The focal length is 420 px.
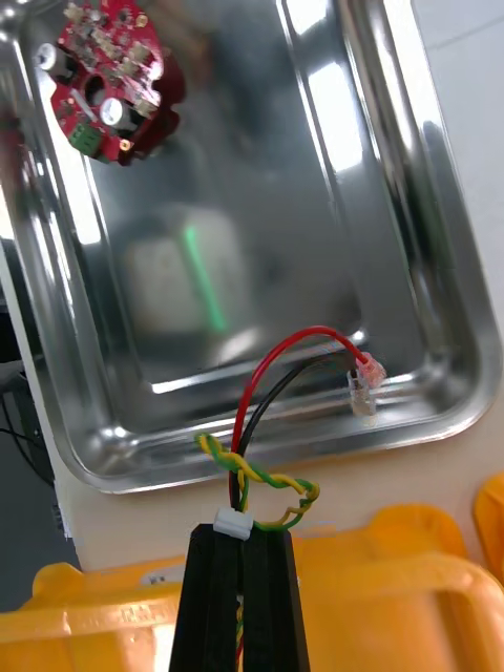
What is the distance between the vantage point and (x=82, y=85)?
262mm

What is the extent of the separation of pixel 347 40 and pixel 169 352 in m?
0.21

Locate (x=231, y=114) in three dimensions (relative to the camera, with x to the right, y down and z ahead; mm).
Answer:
(-7, -133, 249)

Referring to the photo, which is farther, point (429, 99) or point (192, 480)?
point (192, 480)

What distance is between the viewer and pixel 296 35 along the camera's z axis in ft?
0.78

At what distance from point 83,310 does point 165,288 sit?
62 millimetres

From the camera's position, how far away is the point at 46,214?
0.915 ft

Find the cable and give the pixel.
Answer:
[266, 361]

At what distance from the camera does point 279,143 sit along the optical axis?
243mm

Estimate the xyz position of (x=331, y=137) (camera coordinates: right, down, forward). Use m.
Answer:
(0.051, -0.114, 0.236)

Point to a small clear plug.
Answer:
[362,393]

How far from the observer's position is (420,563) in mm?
175

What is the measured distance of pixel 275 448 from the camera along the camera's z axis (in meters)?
0.23

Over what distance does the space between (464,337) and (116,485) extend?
0.703 ft

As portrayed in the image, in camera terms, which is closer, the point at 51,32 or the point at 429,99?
the point at 429,99

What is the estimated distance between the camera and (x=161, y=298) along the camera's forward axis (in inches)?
10.59

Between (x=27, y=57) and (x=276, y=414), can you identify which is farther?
(x=27, y=57)

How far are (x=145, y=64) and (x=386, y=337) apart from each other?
0.21 metres

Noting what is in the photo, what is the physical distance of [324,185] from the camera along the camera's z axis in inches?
9.42
